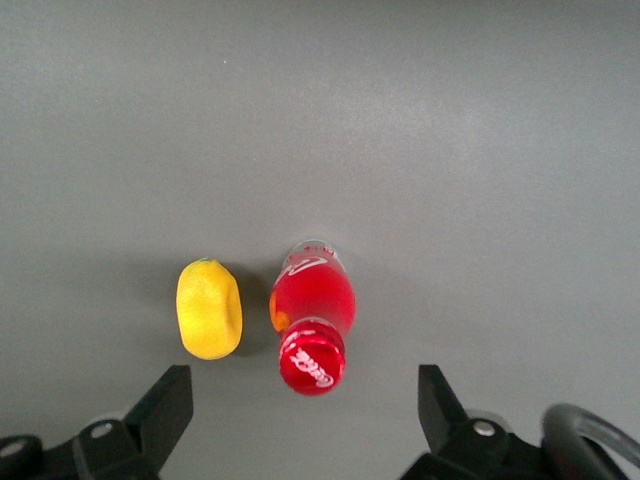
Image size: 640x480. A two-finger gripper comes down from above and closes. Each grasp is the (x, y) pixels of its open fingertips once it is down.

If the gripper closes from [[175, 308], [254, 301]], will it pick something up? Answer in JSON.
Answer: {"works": true}

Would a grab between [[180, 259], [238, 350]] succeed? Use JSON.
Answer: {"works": true}

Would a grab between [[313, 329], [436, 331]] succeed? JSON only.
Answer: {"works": false, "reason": "finger_hits_object"}

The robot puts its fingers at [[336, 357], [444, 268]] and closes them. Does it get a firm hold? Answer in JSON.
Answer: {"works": false, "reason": "finger_hits_object"}

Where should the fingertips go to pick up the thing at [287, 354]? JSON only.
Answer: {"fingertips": [[258, 337], [362, 333]]}

